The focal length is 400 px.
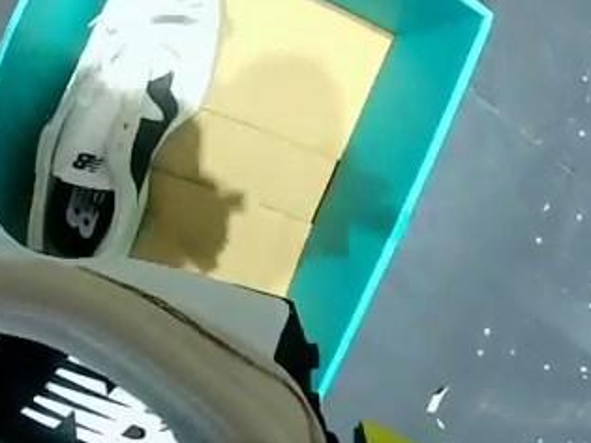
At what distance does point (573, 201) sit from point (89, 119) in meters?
0.602

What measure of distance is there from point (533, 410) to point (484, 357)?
9.54 inches

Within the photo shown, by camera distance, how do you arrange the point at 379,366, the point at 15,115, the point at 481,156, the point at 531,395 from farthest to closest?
the point at 531,395 > the point at 379,366 > the point at 481,156 > the point at 15,115

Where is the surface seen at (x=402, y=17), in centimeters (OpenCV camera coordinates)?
(9.1, -18.6, 31.6)

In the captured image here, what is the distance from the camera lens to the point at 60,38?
25.3 centimetres

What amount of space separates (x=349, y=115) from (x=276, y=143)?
0.076m

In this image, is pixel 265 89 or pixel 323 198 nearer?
pixel 265 89

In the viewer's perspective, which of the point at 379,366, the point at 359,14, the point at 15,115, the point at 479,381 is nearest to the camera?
the point at 15,115

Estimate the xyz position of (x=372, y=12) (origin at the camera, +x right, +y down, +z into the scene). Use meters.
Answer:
(0.067, -0.198, 0.331)

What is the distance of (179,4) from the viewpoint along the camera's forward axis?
0.264 meters

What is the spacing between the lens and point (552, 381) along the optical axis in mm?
589

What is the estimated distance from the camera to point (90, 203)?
298 millimetres

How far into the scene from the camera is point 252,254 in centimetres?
39.1

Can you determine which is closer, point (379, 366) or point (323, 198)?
point (323, 198)

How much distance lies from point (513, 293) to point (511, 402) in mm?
234

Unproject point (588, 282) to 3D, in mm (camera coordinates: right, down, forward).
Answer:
(499, 86, 541)

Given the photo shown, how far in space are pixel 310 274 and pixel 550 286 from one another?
0.410 meters

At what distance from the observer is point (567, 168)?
1.540 feet

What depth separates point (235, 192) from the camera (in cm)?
37.4

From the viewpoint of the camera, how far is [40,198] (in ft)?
0.831

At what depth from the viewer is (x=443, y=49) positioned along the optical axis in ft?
0.919

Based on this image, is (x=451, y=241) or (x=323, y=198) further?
(x=451, y=241)

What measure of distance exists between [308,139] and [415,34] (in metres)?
0.143
